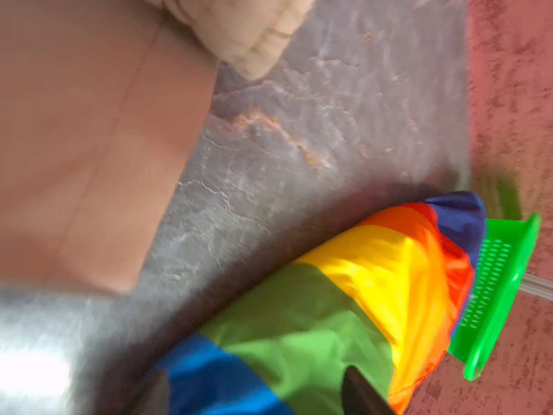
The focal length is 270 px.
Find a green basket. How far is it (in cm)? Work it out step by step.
Pixel: (511, 235)
Opposite edges: (466, 378), (514, 220)
Apparent size = sqrt((514 - 466)^2 + (378 - 220)^2) = 165 px
Real size ≈ 23.0 cm
Distance from the camera = focal length * real size / apparent size = 270 * 23.0 / 165 = 37.6 cm
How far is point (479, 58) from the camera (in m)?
0.339
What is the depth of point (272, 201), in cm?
16.9
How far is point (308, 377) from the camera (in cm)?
13.9
